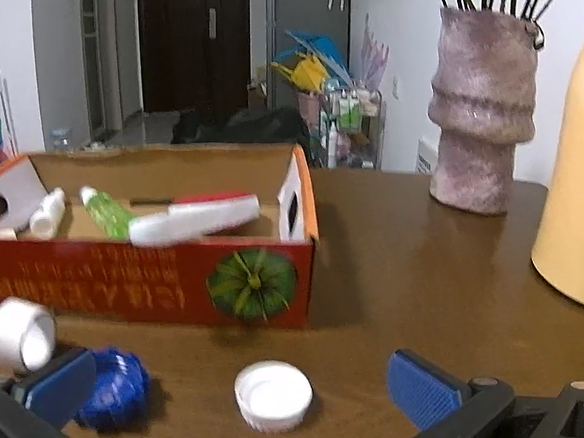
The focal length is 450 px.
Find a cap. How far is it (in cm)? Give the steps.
Position in the image: (272, 396)
Edges: (234, 396), (313, 396)
Apparent size = 313 - 234 = 79 px
True size ≈ 4.3 cm
Distance from the camera = focal length * true size / apparent size = 450 * 4.3 / 79 = 24.5 cm
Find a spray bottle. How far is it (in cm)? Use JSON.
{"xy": [106, 211], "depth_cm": 43.1}
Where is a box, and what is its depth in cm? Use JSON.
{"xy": [120, 282], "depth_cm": 29.9}
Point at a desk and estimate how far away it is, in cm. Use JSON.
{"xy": [423, 293], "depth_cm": 34.8}
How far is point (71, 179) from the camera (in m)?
0.51
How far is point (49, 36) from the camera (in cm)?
258.7
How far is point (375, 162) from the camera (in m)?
2.05
